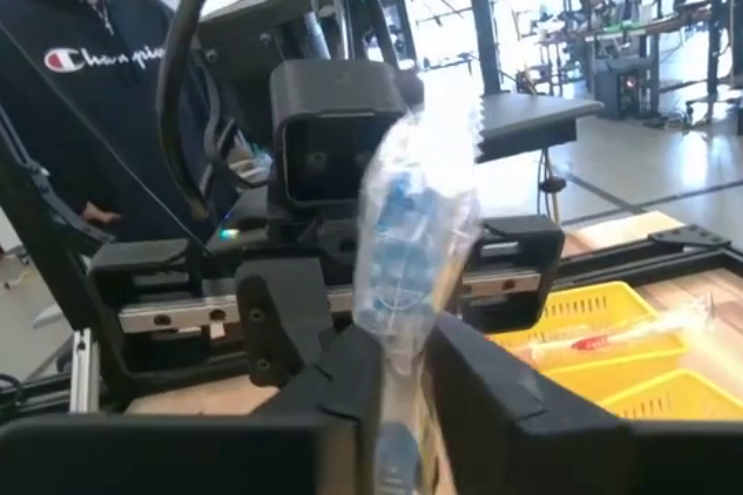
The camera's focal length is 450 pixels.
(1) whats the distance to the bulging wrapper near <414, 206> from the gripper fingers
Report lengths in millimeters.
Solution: 35 millimeters
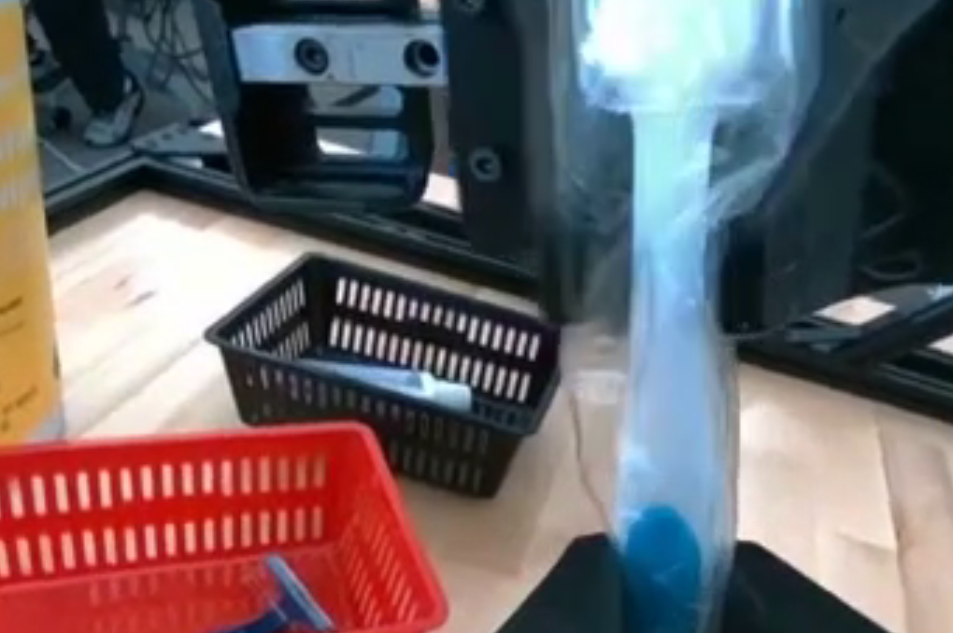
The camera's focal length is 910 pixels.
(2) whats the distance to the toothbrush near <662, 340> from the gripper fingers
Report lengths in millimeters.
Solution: 32 millimeters
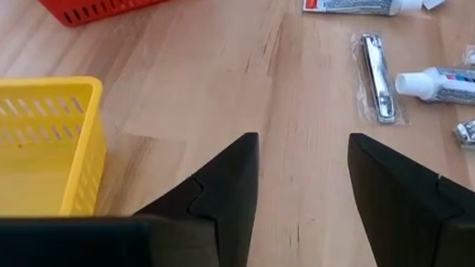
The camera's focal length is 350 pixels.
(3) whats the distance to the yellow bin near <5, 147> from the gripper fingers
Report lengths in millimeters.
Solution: 210 millimeters
